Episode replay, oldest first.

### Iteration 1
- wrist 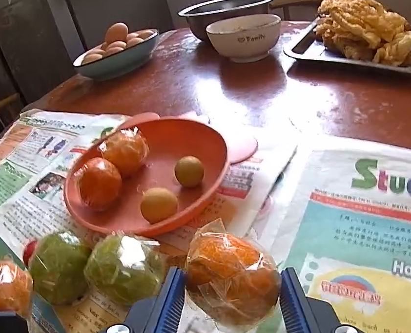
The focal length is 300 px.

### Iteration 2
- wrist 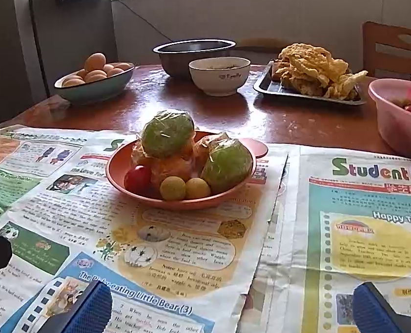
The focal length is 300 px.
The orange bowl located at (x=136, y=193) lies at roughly 0.282 m from the camera.
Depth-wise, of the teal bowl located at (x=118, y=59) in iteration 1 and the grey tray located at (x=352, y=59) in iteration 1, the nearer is the grey tray.
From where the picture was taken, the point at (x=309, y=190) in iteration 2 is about 0.288 m away.
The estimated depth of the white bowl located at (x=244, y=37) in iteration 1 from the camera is 0.389 m.
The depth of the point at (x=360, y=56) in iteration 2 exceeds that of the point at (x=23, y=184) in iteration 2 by 0.857 m.
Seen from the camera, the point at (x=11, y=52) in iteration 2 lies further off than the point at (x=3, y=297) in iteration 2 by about 0.614 m.
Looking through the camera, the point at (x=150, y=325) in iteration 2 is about 0.179 m away.
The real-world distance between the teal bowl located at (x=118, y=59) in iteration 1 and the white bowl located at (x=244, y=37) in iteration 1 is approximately 0.243 m.
